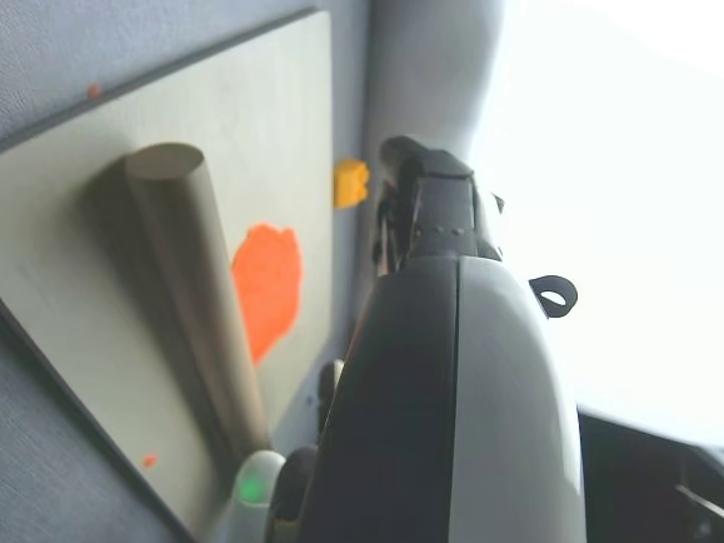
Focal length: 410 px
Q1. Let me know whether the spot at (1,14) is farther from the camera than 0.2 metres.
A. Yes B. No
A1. B. No

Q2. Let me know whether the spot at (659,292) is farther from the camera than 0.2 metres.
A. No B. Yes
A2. B. Yes

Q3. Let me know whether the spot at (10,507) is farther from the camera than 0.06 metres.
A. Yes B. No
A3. A. Yes

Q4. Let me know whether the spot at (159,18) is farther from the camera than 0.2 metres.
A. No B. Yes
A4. A. No

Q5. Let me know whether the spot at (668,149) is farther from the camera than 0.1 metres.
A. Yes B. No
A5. A. Yes

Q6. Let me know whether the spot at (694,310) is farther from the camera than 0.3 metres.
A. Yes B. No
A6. A. Yes

